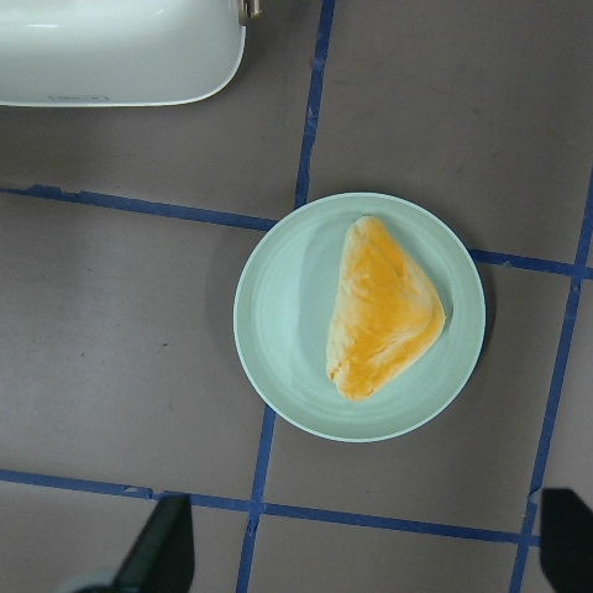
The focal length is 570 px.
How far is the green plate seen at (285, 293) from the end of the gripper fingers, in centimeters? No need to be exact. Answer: about 31 cm
